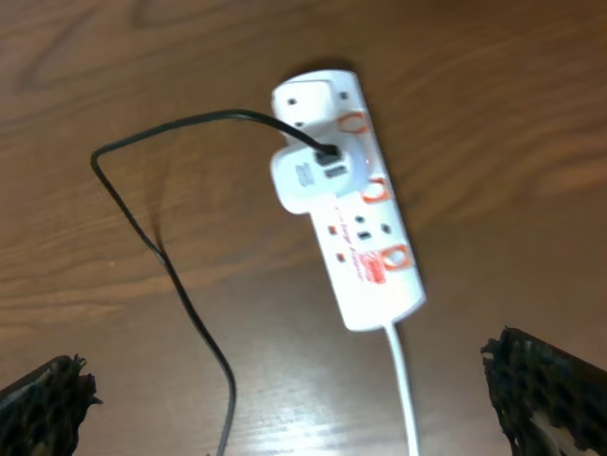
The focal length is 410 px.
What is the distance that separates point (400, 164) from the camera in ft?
1.112

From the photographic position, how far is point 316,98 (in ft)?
1.042

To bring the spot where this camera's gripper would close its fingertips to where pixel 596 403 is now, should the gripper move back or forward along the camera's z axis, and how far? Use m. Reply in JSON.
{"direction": "back", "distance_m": 0.032}

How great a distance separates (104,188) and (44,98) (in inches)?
4.44

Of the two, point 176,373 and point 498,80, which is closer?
point 498,80

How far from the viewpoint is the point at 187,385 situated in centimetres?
37.3

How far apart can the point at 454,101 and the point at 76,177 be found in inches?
13.71

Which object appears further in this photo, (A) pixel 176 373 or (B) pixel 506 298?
(A) pixel 176 373

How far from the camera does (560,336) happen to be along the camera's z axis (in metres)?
0.327

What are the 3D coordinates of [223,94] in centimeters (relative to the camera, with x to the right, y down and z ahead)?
(-7.2, -11.9, 36.0)

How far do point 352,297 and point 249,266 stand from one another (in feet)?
0.312

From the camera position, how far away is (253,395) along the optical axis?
36.4 cm

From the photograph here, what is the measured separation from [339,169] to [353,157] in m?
0.013

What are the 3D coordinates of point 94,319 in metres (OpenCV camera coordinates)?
(-0.204, 0.090, 0.385)

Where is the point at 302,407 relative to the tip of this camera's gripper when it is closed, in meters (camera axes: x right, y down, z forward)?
(0.007, 0.121, 0.263)

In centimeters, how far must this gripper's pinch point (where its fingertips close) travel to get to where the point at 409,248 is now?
24.3

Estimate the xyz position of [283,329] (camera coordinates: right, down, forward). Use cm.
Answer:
(-1.7, 8.9, 35.8)

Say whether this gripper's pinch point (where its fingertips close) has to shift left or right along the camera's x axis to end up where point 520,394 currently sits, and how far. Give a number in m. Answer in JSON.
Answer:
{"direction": "right", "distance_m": 0.046}

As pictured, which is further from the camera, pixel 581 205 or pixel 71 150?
pixel 71 150

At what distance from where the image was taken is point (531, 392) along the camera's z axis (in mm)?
73

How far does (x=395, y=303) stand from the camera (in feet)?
1.042

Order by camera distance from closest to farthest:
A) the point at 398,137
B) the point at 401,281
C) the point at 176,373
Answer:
the point at 401,281 → the point at 398,137 → the point at 176,373

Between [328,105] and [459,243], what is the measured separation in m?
0.150

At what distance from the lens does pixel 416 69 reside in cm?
33.5

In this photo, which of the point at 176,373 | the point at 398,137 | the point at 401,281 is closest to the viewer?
the point at 401,281

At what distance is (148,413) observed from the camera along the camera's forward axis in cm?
38.0

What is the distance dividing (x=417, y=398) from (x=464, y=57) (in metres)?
0.275
